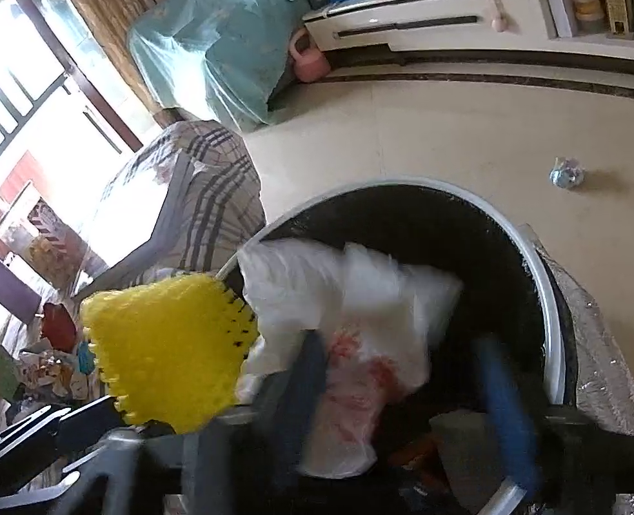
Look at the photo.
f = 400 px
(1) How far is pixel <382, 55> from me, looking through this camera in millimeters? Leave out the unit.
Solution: 1482
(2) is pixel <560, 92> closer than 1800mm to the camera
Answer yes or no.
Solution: yes
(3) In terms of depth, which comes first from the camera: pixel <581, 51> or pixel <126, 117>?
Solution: pixel <581, 51>
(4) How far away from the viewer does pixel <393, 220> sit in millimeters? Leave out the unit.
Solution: 213
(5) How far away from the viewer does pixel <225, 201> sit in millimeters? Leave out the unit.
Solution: 424
